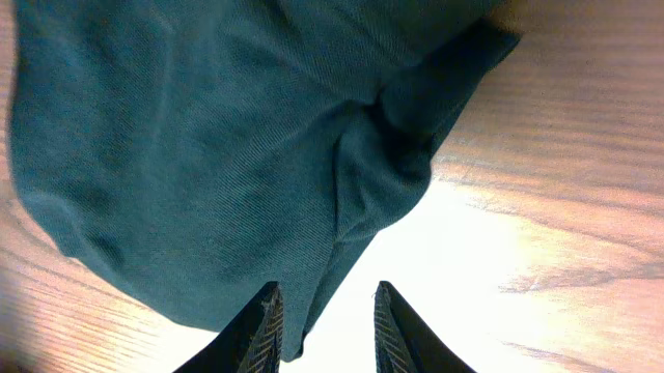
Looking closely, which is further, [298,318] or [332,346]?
[332,346]

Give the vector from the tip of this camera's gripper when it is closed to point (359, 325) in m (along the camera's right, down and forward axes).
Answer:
(0.017, 0.043, 0.091)

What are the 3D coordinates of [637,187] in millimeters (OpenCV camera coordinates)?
(126, 1, 136)

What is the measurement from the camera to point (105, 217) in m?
0.173

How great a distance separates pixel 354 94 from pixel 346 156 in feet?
0.085

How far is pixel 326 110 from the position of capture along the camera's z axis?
0.137 meters

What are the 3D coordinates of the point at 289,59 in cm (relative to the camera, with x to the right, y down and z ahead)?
(-1.5, -4.9, 13.1)

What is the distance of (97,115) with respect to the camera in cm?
16.8

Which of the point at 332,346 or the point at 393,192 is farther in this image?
the point at 332,346

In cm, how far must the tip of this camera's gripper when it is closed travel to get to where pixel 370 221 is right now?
5.6

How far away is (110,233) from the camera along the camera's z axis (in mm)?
173

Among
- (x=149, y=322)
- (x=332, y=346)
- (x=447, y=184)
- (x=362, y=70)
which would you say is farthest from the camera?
(x=149, y=322)

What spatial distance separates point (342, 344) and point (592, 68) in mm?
177

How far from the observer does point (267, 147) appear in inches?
5.50

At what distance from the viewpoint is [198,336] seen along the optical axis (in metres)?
0.219

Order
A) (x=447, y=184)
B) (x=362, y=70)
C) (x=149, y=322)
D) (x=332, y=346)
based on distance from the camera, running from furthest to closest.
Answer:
(x=149, y=322) → (x=332, y=346) → (x=447, y=184) → (x=362, y=70)

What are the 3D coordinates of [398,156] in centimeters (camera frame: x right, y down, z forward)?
(2.9, -1.2, 14.0)

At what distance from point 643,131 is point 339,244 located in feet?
0.429

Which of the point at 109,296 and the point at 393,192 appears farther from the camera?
the point at 109,296

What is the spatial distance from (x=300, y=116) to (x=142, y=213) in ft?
0.318

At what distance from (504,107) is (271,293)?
12.2 cm

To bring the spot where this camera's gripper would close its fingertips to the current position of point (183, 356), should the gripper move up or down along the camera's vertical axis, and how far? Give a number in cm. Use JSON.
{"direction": "down", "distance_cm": 8.2}

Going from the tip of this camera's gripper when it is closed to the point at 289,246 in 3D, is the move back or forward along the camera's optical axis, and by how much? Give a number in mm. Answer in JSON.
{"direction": "forward", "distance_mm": 52}

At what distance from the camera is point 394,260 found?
171mm

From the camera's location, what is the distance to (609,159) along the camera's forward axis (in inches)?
5.36

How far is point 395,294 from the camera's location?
0.085 metres

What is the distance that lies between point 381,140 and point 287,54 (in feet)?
0.167
